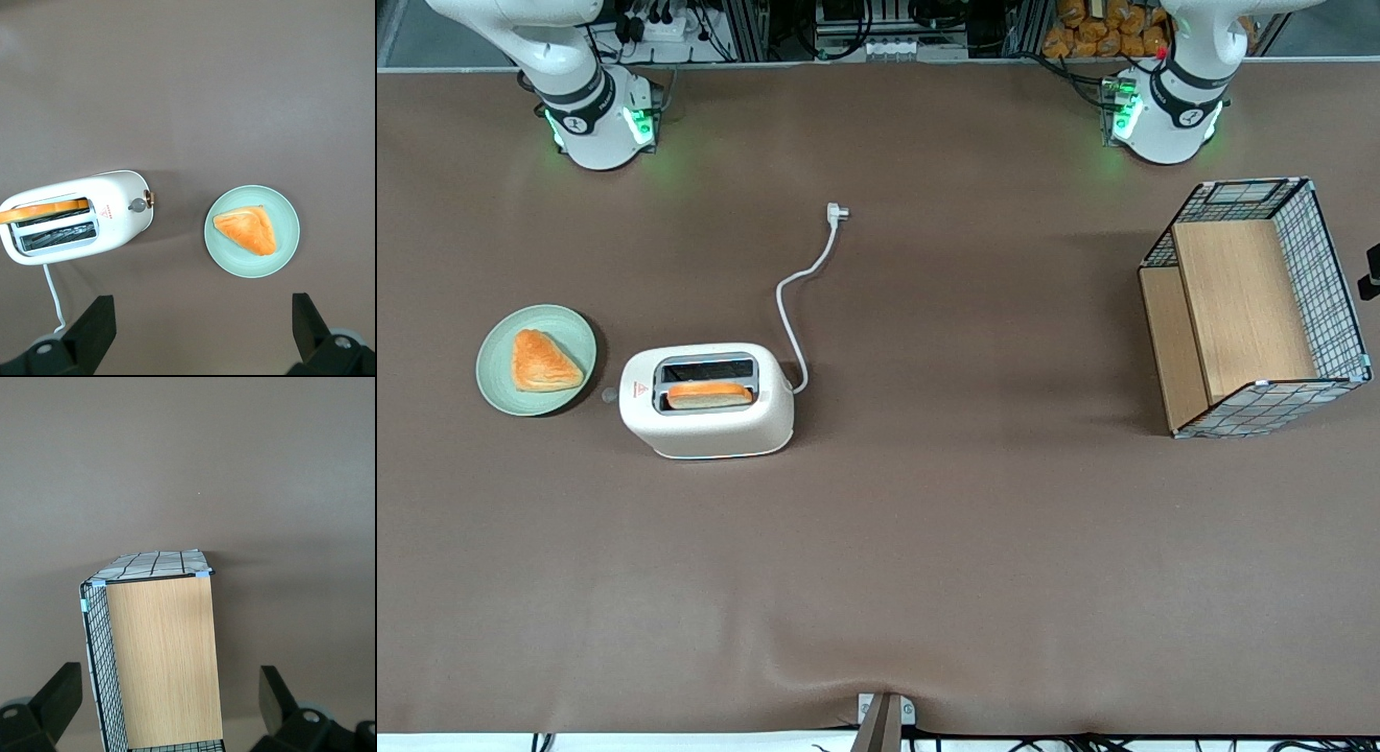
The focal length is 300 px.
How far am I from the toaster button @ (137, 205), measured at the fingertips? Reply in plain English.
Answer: roughly 0.375 m
